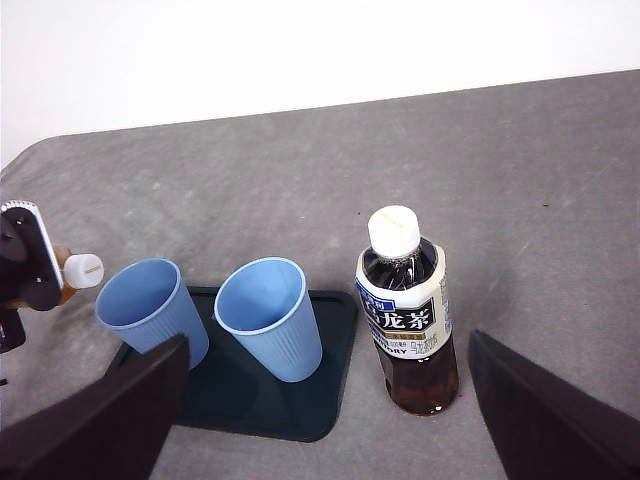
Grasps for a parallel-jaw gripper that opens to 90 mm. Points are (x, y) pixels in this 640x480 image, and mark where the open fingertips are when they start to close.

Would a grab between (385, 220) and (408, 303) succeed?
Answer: Yes

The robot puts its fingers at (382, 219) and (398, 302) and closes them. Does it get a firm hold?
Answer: Yes

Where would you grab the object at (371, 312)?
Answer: [[343, 268], [456, 256]]

